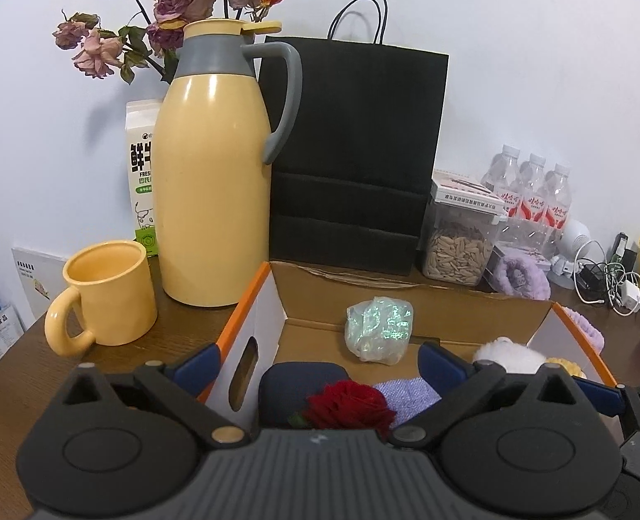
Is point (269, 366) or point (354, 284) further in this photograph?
point (354, 284)

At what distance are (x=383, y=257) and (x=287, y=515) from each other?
43.3 centimetres

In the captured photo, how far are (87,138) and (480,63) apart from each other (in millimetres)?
832

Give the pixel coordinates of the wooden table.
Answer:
(27, 364)

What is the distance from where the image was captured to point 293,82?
258mm

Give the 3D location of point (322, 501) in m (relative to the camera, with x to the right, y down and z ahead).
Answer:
(0.000, 0.041, 0.041)

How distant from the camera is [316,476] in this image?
0.048 meters

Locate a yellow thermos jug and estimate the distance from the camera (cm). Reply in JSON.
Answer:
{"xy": [213, 177], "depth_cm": 28.3}

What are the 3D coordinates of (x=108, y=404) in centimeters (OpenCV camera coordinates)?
(-5.5, 3.7, 6.0)

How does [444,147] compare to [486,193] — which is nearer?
[486,193]

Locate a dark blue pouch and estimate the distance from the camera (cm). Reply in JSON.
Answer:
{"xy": [296, 384], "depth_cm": 22.1}

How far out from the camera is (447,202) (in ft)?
1.220

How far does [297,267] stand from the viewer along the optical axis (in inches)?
11.82

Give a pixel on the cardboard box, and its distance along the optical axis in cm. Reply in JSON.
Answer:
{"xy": [404, 291], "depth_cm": 30.0}

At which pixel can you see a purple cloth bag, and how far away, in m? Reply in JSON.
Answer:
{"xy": [409, 396], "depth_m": 0.236}

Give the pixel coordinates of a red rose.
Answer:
(348,408)

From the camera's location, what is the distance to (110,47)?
0.259 m

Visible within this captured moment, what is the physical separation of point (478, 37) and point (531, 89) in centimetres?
13.8

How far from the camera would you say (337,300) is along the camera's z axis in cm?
31.2

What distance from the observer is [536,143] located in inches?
17.92

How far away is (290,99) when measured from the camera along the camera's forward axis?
10.47 inches

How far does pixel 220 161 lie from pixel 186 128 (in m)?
0.049

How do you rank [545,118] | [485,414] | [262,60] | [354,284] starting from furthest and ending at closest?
[545,118] > [262,60] > [354,284] > [485,414]
